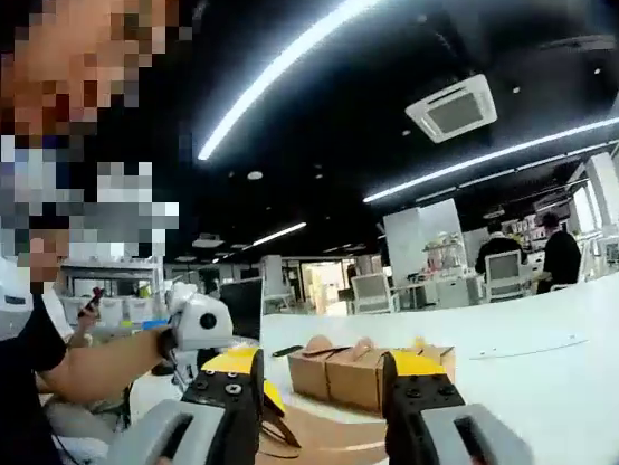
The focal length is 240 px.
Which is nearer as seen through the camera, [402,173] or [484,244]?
[484,244]

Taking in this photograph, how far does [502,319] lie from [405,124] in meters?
2.445

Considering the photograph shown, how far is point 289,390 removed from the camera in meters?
0.397

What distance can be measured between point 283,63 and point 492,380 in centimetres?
198.7

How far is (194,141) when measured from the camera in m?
2.380

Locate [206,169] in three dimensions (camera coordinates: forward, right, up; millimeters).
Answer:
(2983, -1442, 885)

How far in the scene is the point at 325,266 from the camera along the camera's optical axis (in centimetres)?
540.8

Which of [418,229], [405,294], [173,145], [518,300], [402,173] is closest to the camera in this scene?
[518,300]

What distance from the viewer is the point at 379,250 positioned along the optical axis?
552.5 cm

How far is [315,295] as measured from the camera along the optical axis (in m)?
5.166

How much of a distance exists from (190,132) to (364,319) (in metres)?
2.504

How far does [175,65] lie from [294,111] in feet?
4.199

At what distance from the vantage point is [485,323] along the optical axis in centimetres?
54.3

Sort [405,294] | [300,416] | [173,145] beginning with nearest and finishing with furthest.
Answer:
[300,416] → [173,145] → [405,294]

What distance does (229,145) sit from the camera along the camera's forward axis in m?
2.602

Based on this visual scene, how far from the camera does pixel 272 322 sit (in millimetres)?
1391

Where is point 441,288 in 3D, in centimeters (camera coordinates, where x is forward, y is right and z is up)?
(262.3, 169.3, -71.6)

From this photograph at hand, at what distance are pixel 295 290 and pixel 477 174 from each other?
181.87 inches

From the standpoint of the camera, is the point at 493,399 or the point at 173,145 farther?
the point at 173,145

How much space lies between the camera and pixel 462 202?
4.776 m

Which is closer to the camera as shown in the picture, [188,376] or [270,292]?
[188,376]

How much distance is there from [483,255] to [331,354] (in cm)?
246.8

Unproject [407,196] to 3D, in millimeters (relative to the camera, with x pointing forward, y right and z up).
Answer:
(4549, 2011, 768)
